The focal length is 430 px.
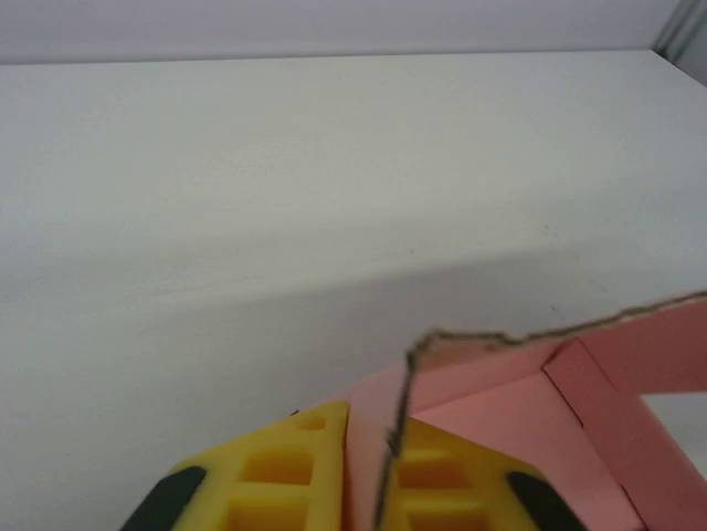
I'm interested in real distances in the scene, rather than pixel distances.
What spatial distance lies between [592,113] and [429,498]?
0.504m

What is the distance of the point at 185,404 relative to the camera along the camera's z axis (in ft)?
0.689

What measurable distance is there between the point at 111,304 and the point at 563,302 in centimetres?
27.7

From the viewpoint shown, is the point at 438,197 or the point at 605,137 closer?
the point at 438,197

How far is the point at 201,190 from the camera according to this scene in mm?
308

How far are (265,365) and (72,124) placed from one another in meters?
0.263

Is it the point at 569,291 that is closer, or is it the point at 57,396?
the point at 57,396

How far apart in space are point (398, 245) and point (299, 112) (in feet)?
0.563

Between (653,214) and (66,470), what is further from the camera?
(653,214)

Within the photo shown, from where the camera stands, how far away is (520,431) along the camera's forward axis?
0.714 ft

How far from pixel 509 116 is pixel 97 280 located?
1.264ft

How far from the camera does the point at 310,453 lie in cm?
7.0

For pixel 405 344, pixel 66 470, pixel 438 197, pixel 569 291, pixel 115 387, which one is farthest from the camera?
pixel 438 197

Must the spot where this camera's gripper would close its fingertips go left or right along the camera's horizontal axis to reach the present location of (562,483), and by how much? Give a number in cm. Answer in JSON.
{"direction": "right", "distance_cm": 10.0}

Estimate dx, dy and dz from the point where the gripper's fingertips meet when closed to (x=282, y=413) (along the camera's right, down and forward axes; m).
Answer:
(-0.035, 0.038, 0.120)

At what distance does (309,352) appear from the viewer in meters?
0.237

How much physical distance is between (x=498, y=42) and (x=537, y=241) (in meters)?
0.351

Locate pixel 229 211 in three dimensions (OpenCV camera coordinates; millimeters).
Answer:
(-83, -37, 298)

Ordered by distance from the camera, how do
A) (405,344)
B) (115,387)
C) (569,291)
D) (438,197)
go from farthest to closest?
(438,197) → (569,291) → (405,344) → (115,387)

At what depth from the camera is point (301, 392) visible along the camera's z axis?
0.221 m

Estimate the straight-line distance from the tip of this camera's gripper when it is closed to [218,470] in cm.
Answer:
3.6

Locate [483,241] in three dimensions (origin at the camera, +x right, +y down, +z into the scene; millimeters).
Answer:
(96, -17, 310)

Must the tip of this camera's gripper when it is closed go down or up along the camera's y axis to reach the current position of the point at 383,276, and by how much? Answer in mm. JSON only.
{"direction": "up", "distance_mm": 28}

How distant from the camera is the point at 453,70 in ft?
1.564

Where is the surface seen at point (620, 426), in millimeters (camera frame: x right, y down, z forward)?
(128, 76, 203)

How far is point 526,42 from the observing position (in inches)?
21.91

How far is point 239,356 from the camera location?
23.0cm
